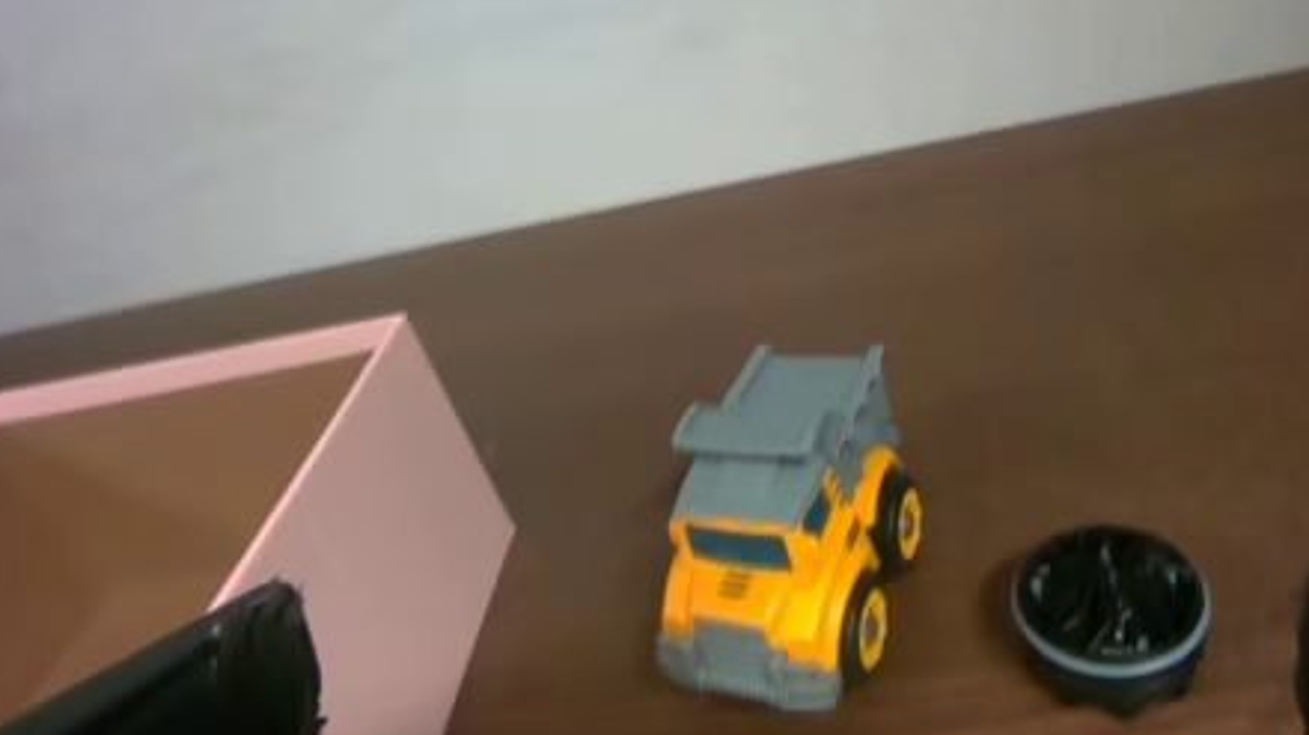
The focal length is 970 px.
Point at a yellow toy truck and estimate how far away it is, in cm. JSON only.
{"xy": [798, 504], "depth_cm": 26.5}
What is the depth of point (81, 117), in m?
0.63
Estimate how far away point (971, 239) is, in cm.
49.6
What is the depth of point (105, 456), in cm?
36.3
